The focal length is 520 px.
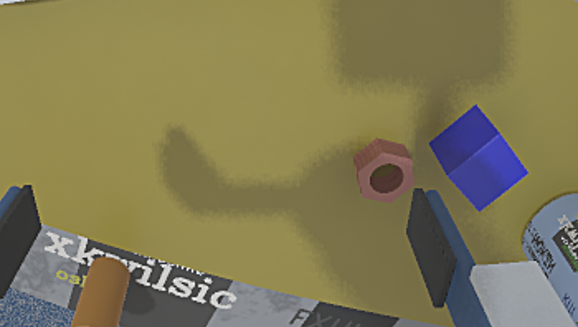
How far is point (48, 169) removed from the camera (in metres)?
0.242

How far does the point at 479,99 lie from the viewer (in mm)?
237

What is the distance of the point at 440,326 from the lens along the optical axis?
0.325 m

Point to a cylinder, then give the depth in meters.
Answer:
[99,308], 0.243 meters

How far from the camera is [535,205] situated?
0.275 metres

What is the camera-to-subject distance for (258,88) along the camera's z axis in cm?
22.7

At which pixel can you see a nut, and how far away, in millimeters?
(388,182), 251 millimeters

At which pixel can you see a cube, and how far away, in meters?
(478, 159), 0.219 meters

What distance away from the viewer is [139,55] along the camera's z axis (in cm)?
21.5

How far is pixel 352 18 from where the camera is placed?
0.213m

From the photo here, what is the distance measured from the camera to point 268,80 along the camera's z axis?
0.739ft
